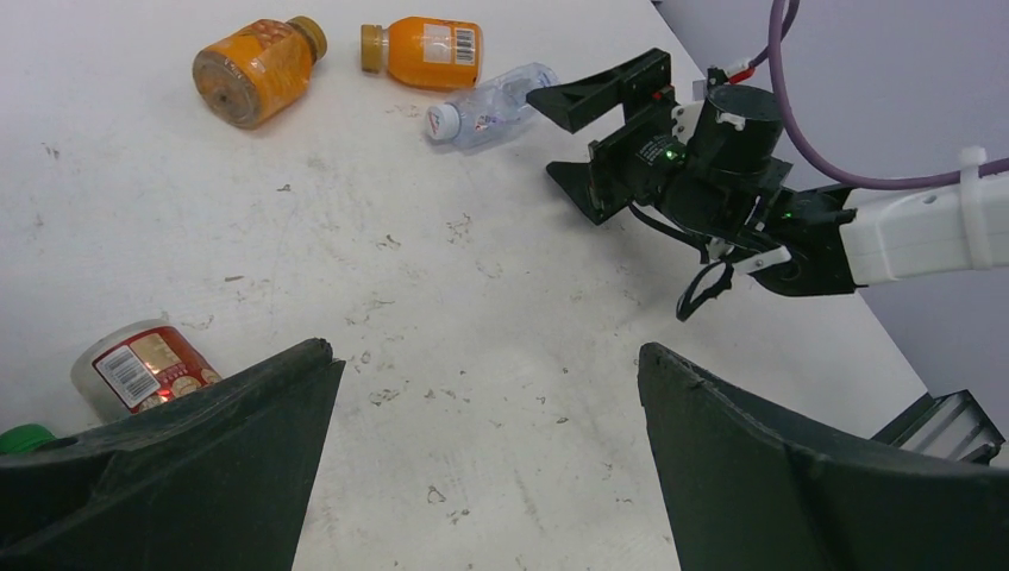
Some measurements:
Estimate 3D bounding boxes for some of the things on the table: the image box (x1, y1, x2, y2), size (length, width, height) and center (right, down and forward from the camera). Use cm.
- orange plastic bottle: [193, 17, 327, 128], [11.7, 6.1, 6.3], [-19.2, -17.9, 43.6] cm

